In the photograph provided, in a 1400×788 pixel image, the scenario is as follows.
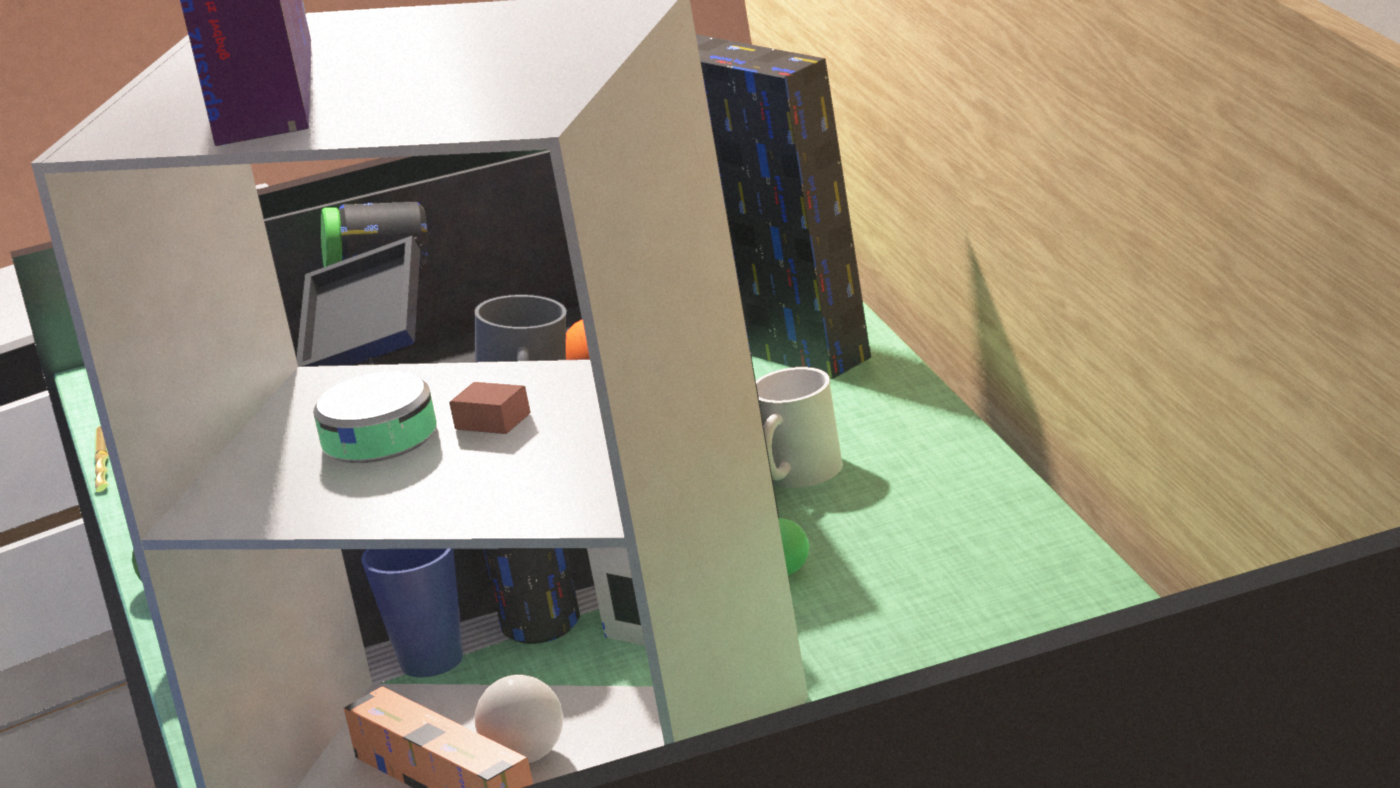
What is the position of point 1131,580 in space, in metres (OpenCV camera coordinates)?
(0.342, 0.148, 2.530)

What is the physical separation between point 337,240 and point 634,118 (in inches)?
39.01

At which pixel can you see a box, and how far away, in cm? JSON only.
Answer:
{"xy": [785, 205], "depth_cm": 291.8}

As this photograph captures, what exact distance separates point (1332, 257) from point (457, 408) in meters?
0.626

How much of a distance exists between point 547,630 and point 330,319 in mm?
528

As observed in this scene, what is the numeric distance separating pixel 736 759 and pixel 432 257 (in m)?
1.582

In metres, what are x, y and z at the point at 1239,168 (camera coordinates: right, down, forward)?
(0.371, -0.155, 2.200)

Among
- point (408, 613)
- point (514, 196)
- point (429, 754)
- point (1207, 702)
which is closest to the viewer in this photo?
point (1207, 702)

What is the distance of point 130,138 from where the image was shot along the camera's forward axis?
2.113 m

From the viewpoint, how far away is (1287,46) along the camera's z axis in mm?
2068

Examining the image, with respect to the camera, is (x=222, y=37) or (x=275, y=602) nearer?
(x=222, y=37)

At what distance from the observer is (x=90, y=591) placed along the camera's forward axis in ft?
12.221

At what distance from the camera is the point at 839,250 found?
293.9 centimetres

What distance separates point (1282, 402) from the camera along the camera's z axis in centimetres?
223.7

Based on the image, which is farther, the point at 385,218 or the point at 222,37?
the point at 385,218

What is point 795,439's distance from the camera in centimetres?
275.6

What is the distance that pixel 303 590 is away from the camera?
8.035ft

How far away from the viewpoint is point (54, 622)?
12.190 feet
